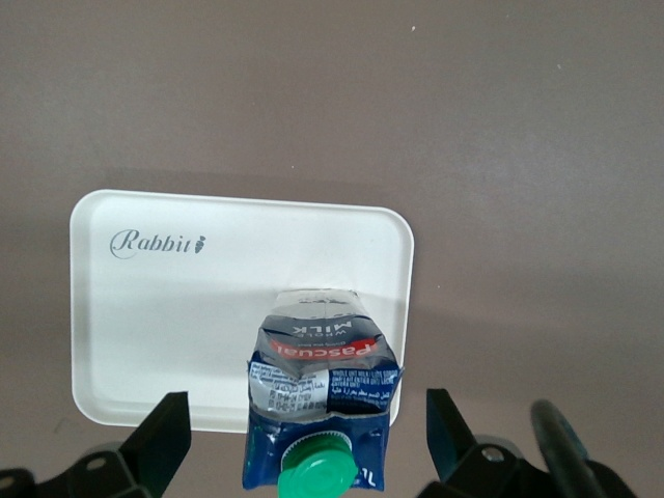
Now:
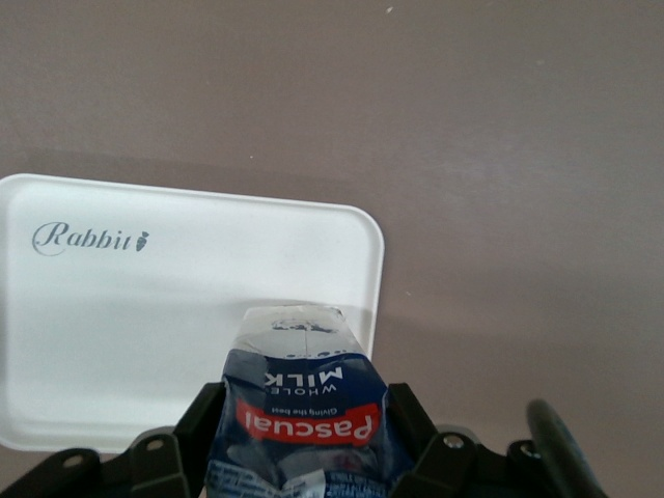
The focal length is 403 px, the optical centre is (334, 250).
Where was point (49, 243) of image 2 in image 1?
[123, 248]
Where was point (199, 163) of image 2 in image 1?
[247, 174]
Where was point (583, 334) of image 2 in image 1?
[612, 324]
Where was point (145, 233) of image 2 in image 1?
[203, 237]
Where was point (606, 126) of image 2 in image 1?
[628, 122]
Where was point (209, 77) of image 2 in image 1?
[254, 98]
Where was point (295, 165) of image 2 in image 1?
[331, 172]
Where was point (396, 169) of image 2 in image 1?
[424, 172]
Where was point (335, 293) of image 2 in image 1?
[371, 287]
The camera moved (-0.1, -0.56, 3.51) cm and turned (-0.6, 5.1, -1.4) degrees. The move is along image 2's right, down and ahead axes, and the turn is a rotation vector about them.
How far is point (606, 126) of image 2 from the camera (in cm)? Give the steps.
Same point in image 1: (628, 122)
Lens distortion: small
Without the rotation = (628, 122) rotated by (0.6, -5.1, 1.4) degrees = (580, 131)
Parallax in x = 580 − 606 = -26 px
Pixels from centre = 580 − 334 = 246 px
Depth = (focal length × move right − pixels from centre × move ahead) / parallax = (403 × (-0.1) − 246 × 3.51) / (-26) = (-40.3 − 863.46) / (-26) = -903.76 / (-26) = 34.8 cm
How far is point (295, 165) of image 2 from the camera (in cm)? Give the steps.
Same point in image 1: (331, 172)
Lens distortion: small
Without the rotation = (331, 172) rotated by (0.6, -5.1, 1.4) degrees = (297, 167)
Parallax in x = 297 − 295 = 2 px, too small to triangulate
Depth by eye ≈ 32.6 cm
